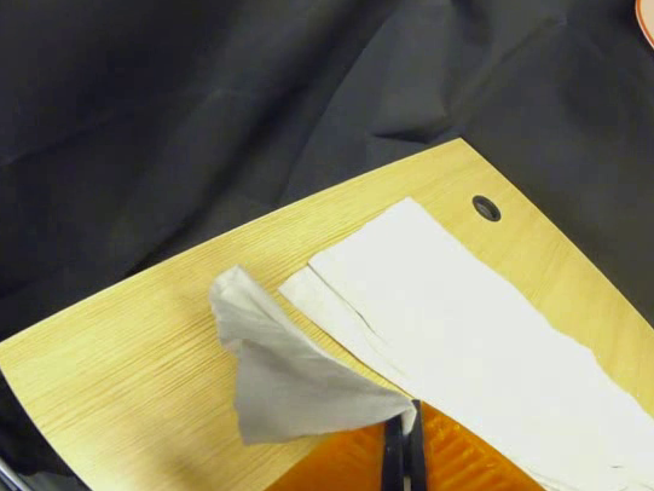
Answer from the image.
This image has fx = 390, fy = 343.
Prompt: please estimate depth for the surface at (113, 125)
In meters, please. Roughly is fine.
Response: around 0.51 m

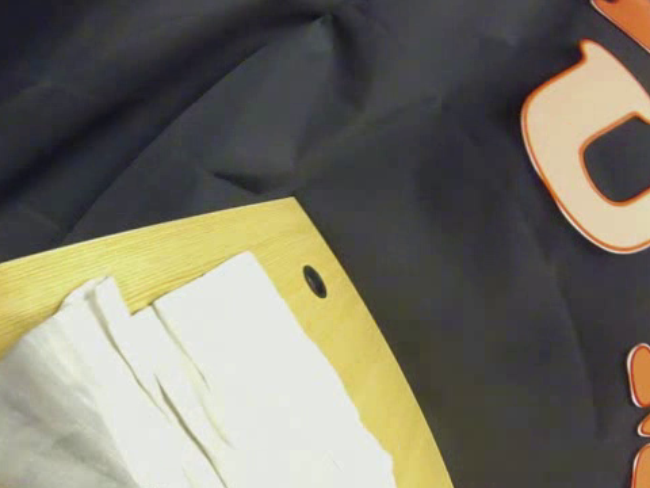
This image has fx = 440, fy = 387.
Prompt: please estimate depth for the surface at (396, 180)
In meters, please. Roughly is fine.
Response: around 0.72 m

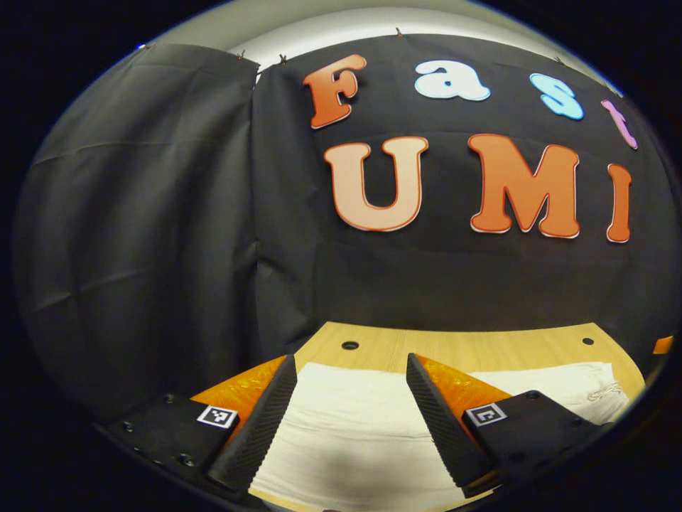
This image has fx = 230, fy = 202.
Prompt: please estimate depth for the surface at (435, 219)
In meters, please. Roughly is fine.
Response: around 0.57 m

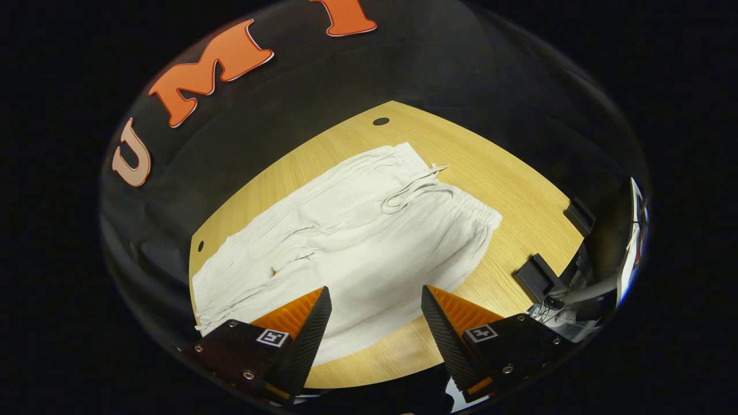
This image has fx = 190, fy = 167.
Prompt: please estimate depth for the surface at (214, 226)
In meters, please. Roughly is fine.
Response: around 0.52 m

